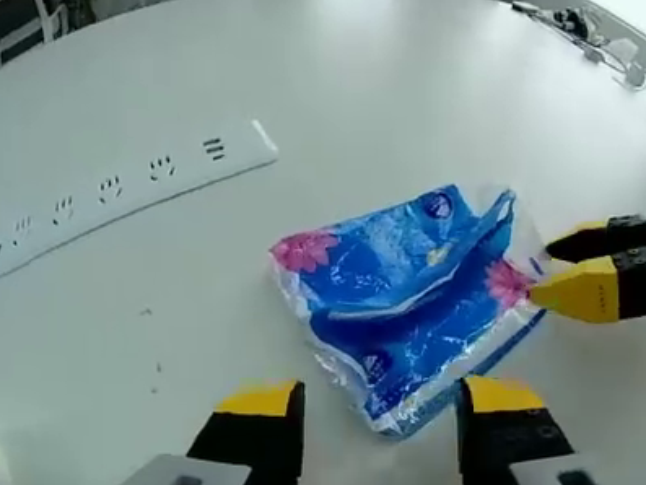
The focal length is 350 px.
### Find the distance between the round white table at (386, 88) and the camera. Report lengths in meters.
approximately 0.312 m

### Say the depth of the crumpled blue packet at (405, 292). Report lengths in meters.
approximately 0.150 m

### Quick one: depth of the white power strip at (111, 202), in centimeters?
approximately 20.4 cm

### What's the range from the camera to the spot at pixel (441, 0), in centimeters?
approximately 66.6 cm

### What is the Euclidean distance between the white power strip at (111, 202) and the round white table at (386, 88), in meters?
approximately 0.266 m

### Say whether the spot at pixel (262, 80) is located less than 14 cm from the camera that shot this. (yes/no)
no

